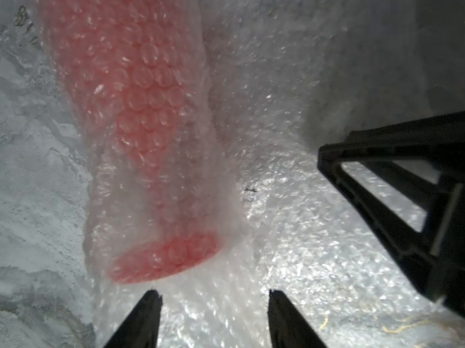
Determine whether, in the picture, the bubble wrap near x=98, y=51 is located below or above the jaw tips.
Above.

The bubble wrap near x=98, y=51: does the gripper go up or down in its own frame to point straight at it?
Up.

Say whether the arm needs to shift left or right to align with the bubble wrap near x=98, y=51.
Left.

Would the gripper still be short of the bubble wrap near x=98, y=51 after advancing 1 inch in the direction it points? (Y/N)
Y.

